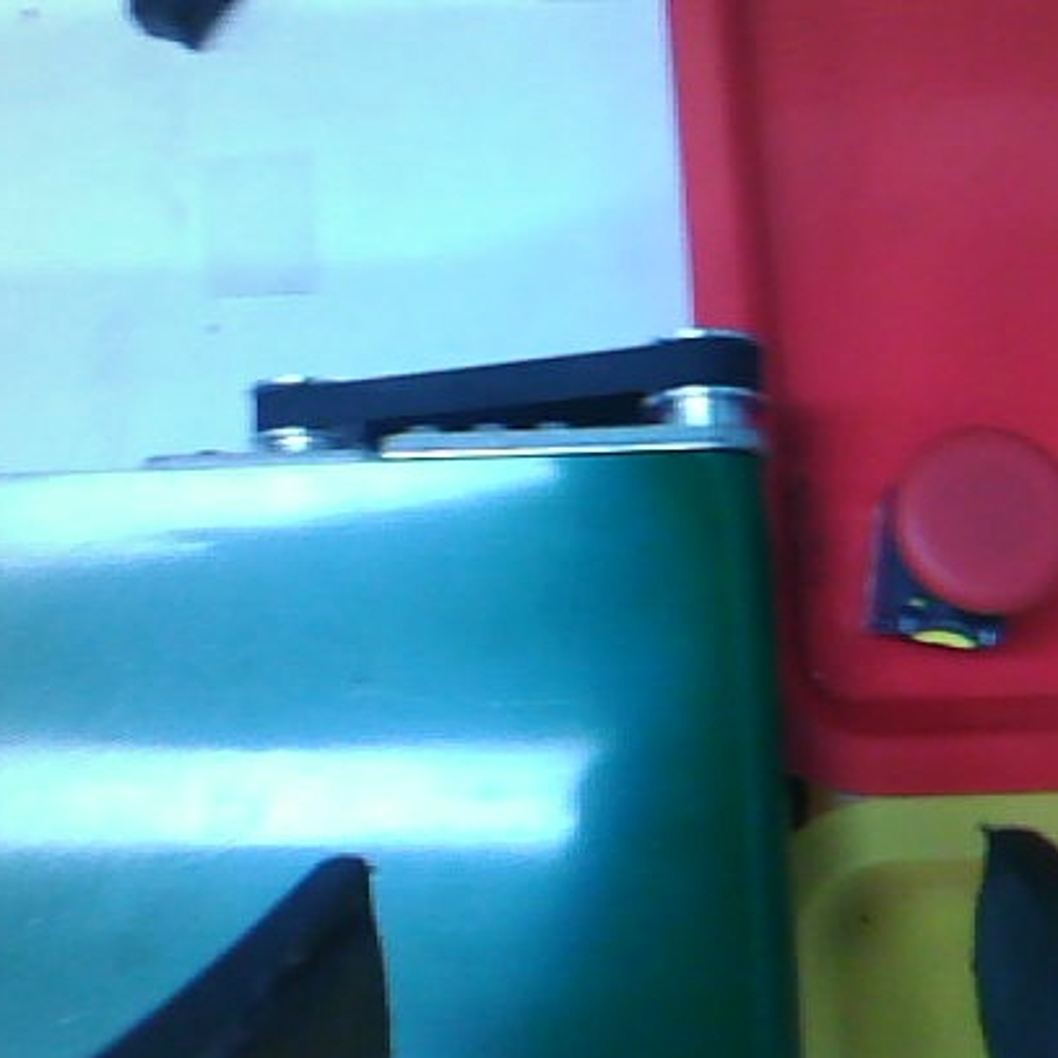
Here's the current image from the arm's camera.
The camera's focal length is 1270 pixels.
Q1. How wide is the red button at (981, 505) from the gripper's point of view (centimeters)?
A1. approximately 3.8 cm

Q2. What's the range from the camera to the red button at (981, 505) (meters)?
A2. approximately 0.263 m

